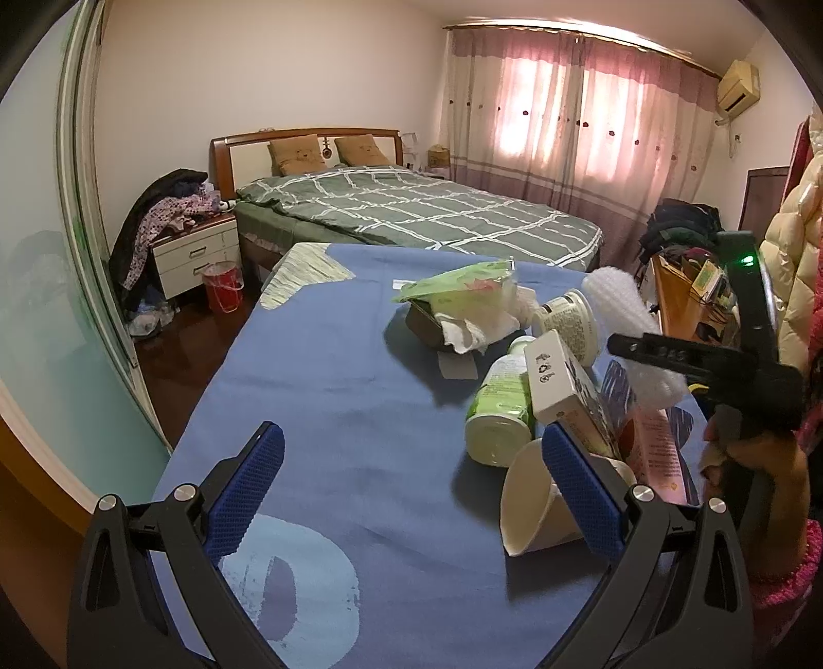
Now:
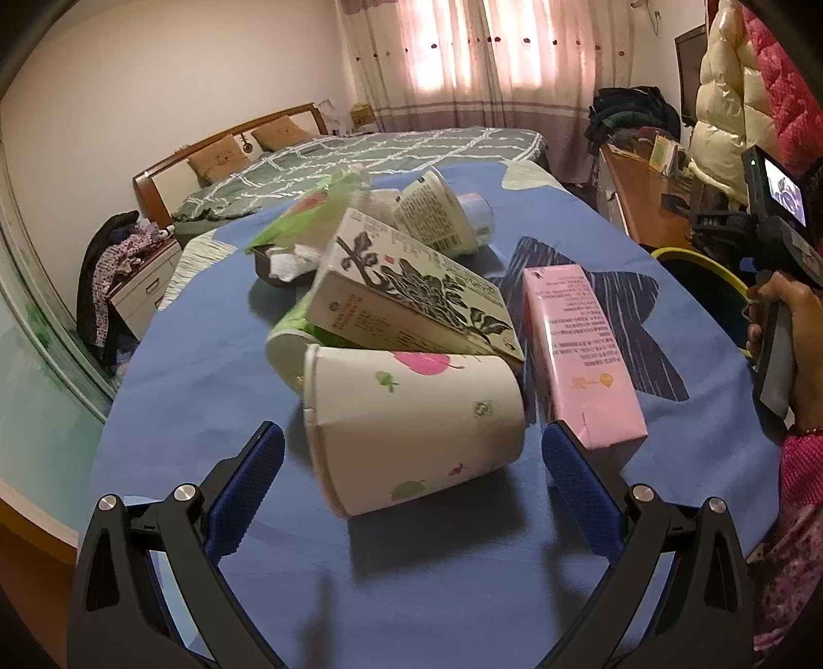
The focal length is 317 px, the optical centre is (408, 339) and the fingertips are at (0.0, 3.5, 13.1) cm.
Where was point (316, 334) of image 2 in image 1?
[528, 423]
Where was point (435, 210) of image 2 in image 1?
[578, 332]
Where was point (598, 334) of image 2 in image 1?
[672, 458]
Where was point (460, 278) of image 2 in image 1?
[598, 399]
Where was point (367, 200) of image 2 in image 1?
[514, 294]
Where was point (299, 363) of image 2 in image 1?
[499, 439]
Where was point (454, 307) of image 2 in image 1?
[603, 423]
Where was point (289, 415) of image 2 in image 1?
[452, 472]
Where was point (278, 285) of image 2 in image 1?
[431, 345]
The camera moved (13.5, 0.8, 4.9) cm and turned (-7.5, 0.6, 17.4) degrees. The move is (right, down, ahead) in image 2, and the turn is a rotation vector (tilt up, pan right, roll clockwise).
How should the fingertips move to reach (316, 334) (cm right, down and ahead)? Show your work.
Match in image 1: (528, 423)
Lens distortion: too large to triangulate
Depth ≈ 15.4 cm
Right of the camera = (x − centre x) × depth / focal length = (316 − 408) × 15.4 / 317 = -4.5 cm
Down from the camera = (y − centre y) × depth / focal length = (334 − 339) × 15.4 / 317 = -0.2 cm
From the fingertips = (right, down, depth) − fingertips = (-4.5, -0.2, 15.4) − (0.0, 3.5, 13.1) = (-4.5, -3.7, 2.3) cm
Between the fingers? no
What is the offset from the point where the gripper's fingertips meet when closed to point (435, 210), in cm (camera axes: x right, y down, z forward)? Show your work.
Match in image 1: (578, 332)
Lens distortion: too large to triangulate
Depth ≈ 24.1 cm
Right of the camera ≈ 2.3 cm
Down from the camera ≈ -10.5 cm
From the fingertips = (right, down, depth) − fingertips = (2.3, -10.5, 24.1) − (0.0, 3.5, 13.1) = (2.3, -14.0, 11.0) cm
Between the fingers? no
